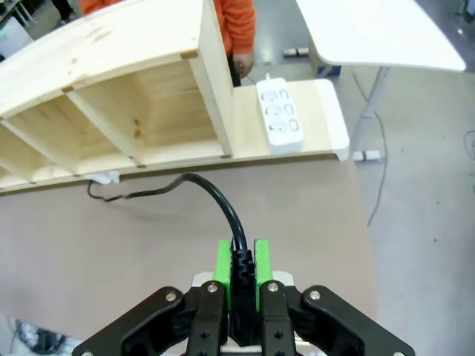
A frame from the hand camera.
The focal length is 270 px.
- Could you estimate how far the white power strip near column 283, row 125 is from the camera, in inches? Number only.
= 20.5
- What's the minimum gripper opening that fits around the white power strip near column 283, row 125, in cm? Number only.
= 6.8
